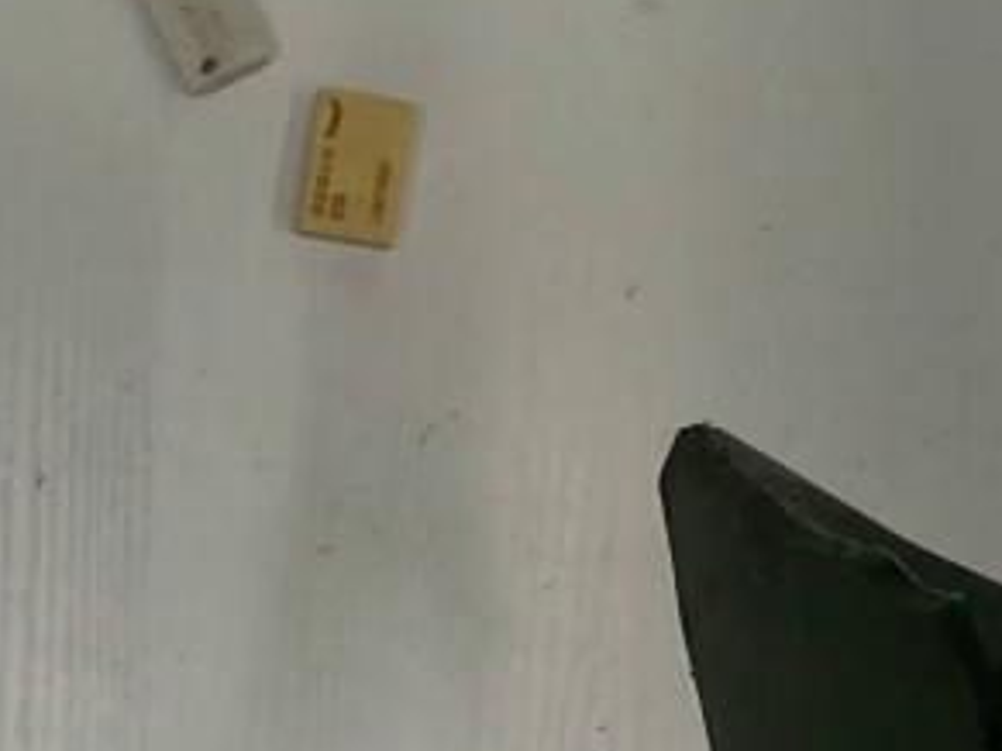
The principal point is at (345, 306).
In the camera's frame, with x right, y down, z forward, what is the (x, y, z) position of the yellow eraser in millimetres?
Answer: (4, -38, 298)
